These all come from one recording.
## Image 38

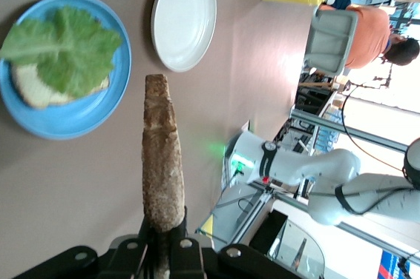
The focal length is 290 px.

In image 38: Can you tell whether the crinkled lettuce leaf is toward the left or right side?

Left

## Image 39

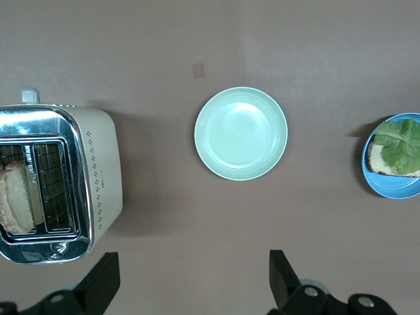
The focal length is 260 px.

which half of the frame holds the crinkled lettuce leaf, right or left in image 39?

Right

